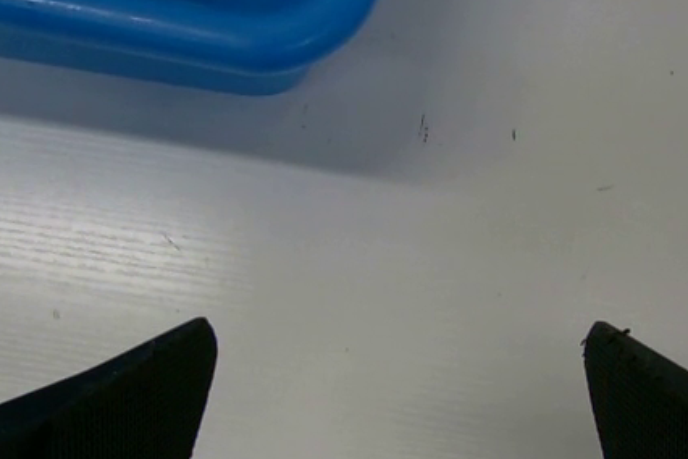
1. left or right to line up w/ the blue bin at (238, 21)?
left
2. Suppose you drive the end effector forward by 6 cm. Would you still come up short of the blue bin? Write 1 for yes and 0 for no.
1
